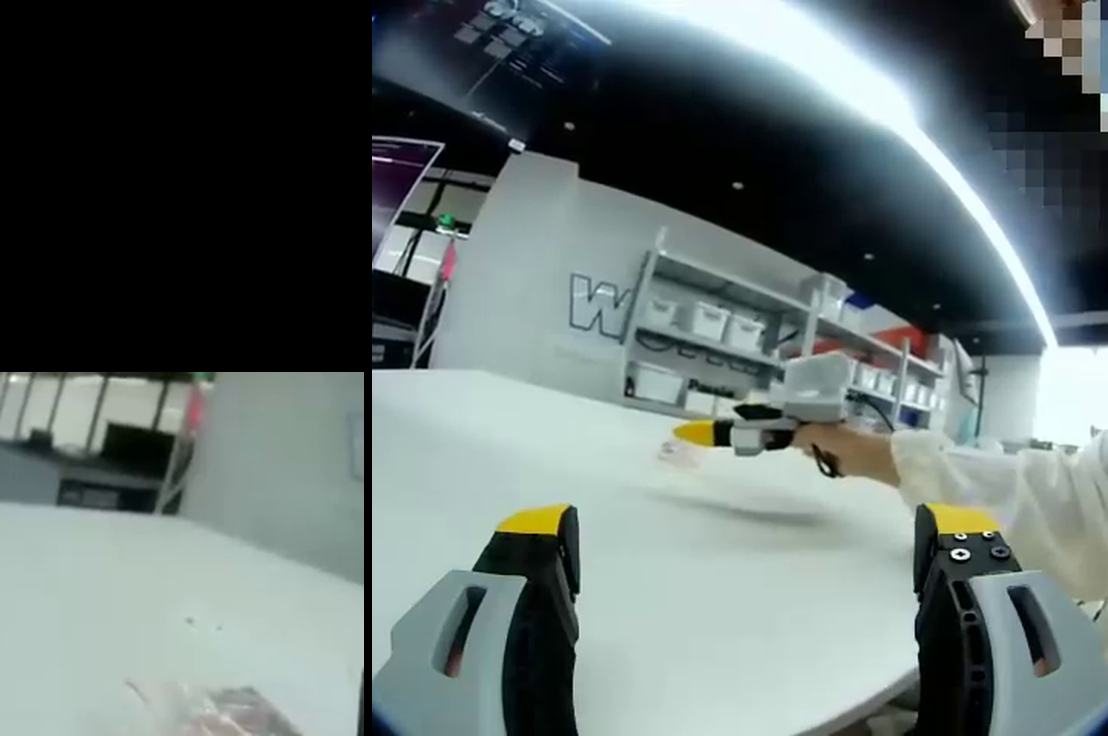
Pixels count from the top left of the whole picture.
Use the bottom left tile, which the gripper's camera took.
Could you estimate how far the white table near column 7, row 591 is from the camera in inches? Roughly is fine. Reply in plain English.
That's 13 inches.
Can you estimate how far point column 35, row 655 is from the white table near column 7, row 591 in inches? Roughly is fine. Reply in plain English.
Looks like 4 inches.
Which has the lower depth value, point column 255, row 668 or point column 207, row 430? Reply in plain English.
Point column 255, row 668 is closer.
